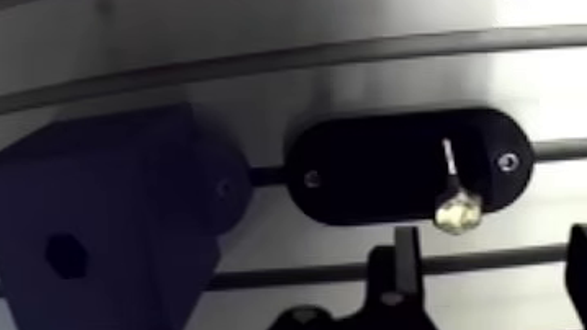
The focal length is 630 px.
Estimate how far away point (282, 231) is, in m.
0.28
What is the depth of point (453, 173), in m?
0.24
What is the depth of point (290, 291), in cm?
29.2
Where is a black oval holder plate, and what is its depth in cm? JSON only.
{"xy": [365, 167], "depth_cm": 25.6}
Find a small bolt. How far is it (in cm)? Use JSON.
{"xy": [509, 160], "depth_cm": 25.4}
